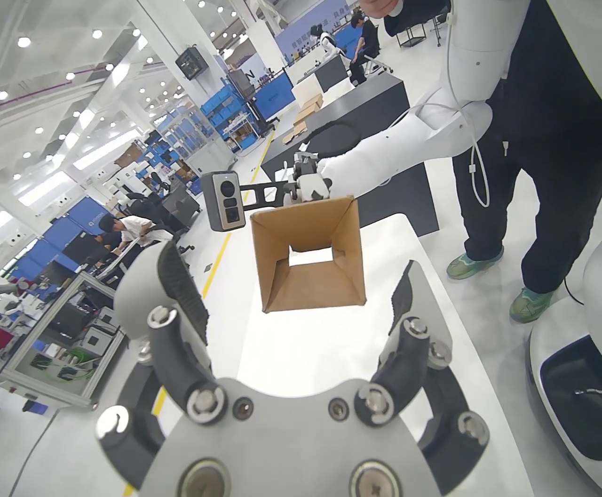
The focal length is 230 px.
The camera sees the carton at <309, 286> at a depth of 7.2 in.
